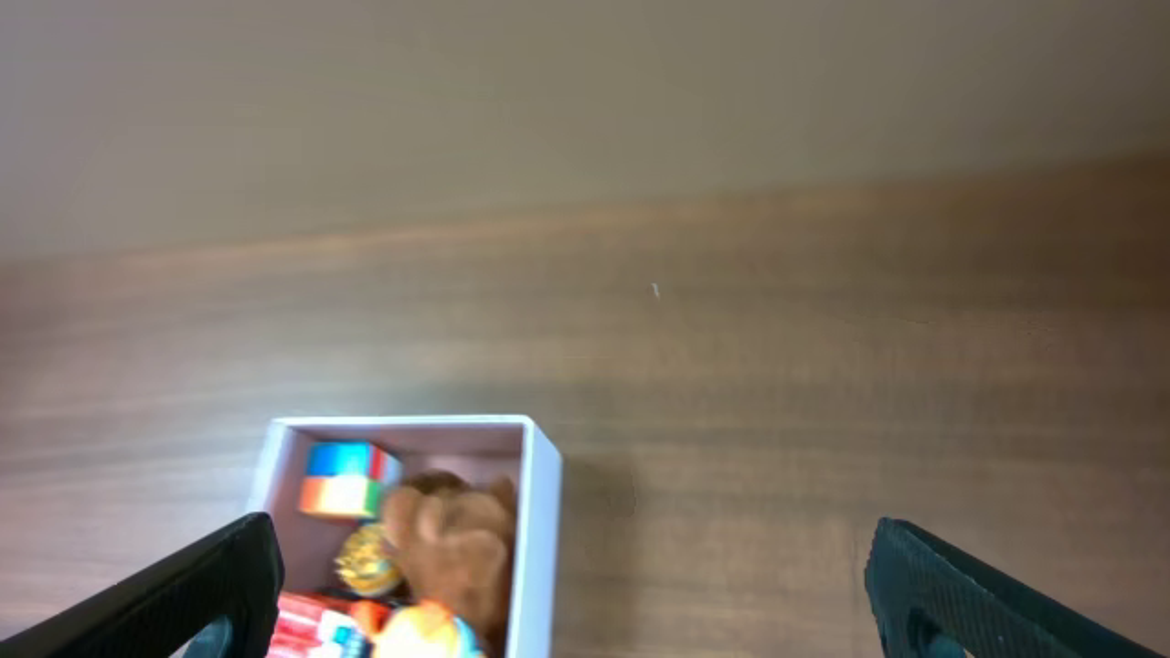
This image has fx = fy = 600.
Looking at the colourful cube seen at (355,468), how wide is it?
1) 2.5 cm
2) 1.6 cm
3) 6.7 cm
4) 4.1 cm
3

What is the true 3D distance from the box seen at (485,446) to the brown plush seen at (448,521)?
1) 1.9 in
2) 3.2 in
2

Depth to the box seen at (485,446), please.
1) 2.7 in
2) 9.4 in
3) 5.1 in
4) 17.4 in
4

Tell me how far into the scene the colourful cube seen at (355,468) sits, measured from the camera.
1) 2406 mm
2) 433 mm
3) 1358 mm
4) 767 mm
2

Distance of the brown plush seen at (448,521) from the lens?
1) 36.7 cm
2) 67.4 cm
1

